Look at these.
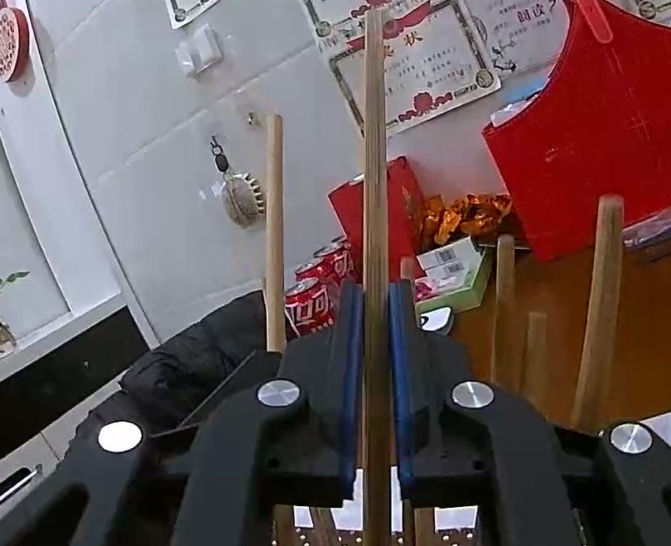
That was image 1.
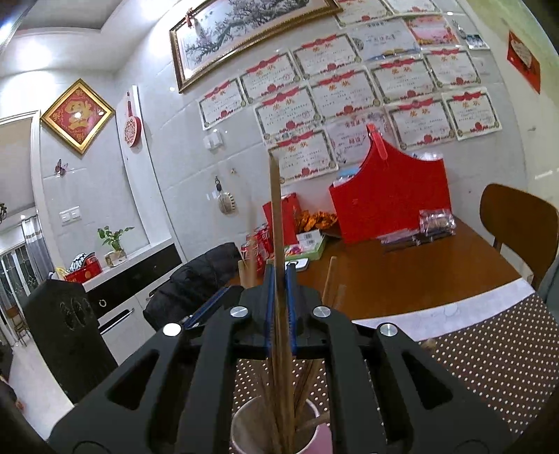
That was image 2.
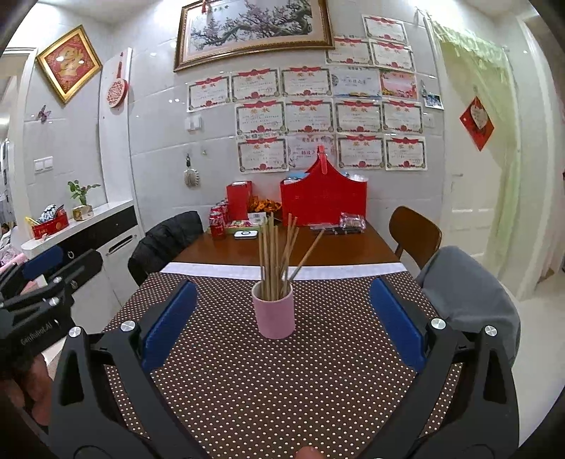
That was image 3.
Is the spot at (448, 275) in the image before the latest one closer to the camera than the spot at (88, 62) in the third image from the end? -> yes
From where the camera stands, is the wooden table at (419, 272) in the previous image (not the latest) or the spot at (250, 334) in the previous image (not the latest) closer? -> the spot at (250, 334) in the previous image (not the latest)
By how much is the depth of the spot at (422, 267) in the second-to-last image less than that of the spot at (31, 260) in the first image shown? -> 100.7 centimeters
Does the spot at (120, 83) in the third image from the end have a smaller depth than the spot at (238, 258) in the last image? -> no
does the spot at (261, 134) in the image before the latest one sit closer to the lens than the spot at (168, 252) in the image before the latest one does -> yes
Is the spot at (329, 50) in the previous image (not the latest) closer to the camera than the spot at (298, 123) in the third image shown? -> yes
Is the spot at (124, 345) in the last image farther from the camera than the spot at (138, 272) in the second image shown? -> no
